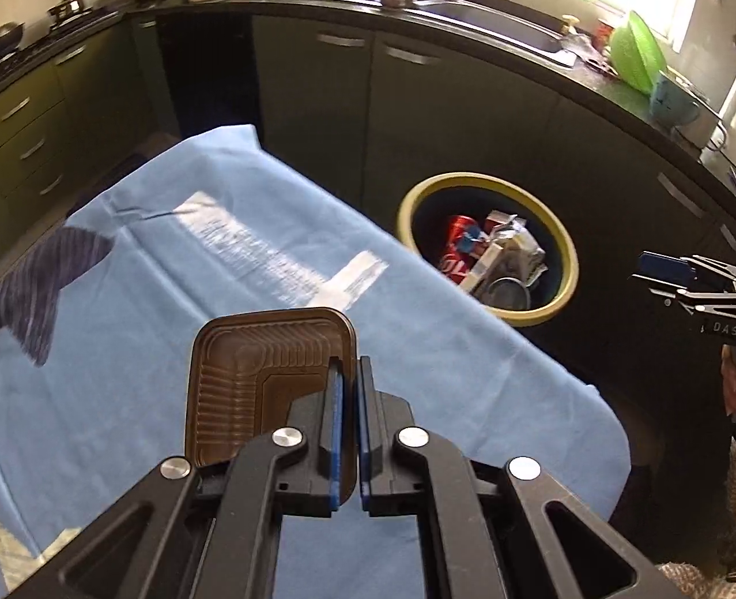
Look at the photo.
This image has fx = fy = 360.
The vector from the blue tablecloth located at (132,341) to the brown ribbed plastic tray located at (257,370) has a length of 17.2 centimetres.
The point at (286,153) appears at a camera distance of 107.3 centimetres.
The distance from the camera to the blue tablecloth located at (132,341) is 24.1 centimetres.
The brown ribbed plastic tray located at (257,370) is at a depth of 14.7 centimetres.
The distance from the camera to the yellow-rimmed bin located at (489,266) is 39.4 centimetres.
From the viewpoint of this photo, the point at (231,346) is 14.8 centimetres away.
The point at (136,385) appears at a camera distance of 22.4 centimetres.
